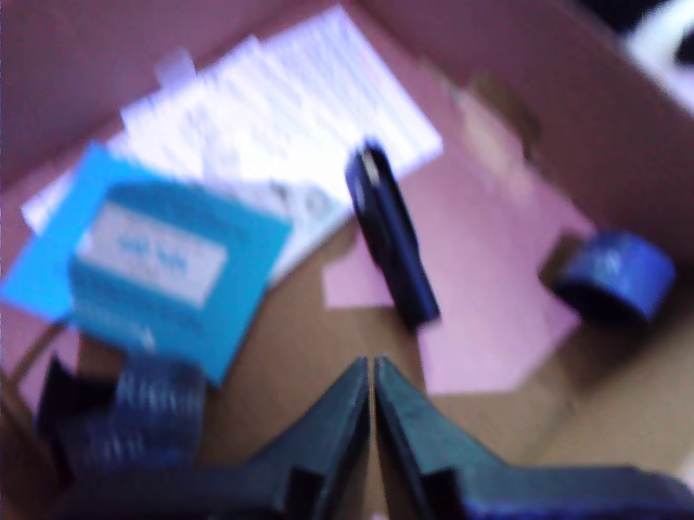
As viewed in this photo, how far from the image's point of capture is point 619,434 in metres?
0.14

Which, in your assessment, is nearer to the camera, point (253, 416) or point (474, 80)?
point (253, 416)

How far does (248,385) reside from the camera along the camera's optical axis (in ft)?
0.54

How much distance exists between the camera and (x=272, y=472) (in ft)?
0.19

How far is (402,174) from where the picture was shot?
0.19m

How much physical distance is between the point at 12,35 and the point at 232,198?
77 millimetres

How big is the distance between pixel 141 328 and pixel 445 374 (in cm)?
10.3

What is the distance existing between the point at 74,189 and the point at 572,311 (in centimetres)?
18.4

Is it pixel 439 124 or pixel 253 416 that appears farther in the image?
pixel 439 124

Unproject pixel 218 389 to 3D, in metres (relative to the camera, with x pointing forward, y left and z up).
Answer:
(0.162, 0.046, -0.040)

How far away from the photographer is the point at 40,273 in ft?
0.54

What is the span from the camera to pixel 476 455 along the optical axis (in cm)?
8.2

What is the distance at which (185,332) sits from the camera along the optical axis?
0.16 meters

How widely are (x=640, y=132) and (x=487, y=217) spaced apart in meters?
0.06

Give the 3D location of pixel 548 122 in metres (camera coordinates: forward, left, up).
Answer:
(0.174, -0.067, 0.052)

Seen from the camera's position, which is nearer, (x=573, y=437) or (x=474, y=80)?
(x=573, y=437)

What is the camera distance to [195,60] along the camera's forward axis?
0.632 ft

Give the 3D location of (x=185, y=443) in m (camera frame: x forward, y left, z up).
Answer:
(0.136, 0.048, -0.048)

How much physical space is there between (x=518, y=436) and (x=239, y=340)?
0.326 ft

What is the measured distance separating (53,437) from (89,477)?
15 millimetres

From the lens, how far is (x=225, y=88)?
193mm
